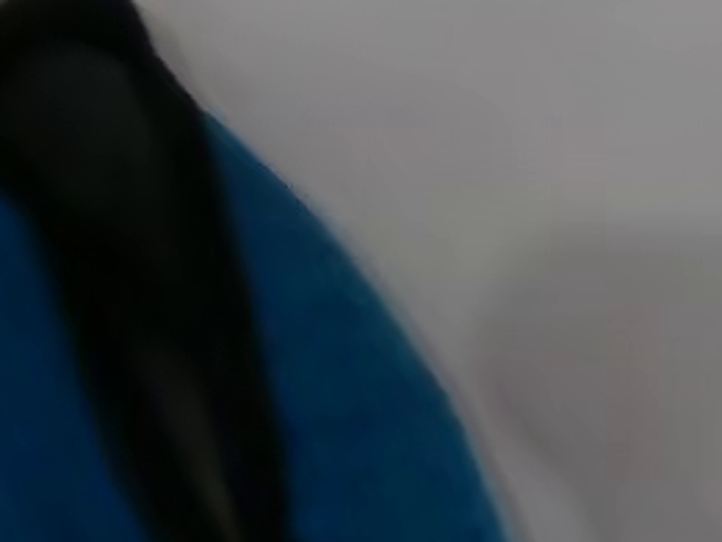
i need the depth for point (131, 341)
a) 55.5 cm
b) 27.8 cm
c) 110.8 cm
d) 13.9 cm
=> b)
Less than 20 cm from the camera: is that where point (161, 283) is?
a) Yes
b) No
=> b)
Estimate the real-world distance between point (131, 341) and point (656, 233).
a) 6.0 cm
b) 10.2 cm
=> b)
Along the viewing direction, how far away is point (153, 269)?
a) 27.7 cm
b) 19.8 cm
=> a)
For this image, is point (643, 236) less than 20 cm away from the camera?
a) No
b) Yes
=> a)
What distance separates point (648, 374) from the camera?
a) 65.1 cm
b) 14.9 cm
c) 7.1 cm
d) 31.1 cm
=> d)
